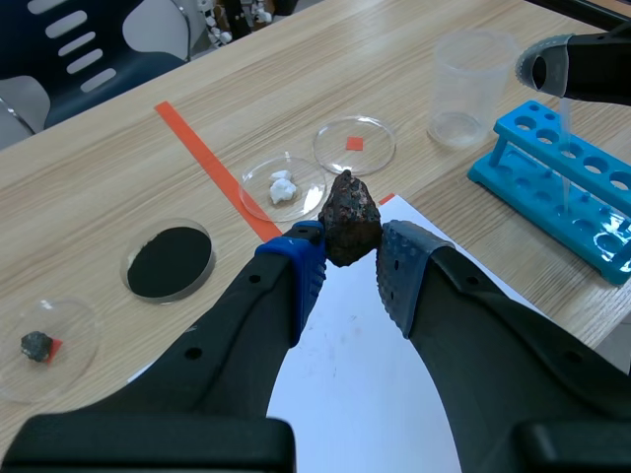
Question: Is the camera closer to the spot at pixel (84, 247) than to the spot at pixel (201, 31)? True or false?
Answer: true

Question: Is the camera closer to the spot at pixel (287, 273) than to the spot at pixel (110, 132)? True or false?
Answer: true

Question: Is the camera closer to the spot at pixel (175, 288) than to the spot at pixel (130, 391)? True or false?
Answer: false

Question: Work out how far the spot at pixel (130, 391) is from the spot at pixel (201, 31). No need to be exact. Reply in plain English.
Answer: Approximately 206 centimeters.

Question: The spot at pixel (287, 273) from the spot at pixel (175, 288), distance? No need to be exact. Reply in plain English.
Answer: They're about 26 centimeters apart.

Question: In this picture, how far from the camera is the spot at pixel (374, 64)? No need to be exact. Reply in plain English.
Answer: Roughly 52 centimeters from the viewpoint.

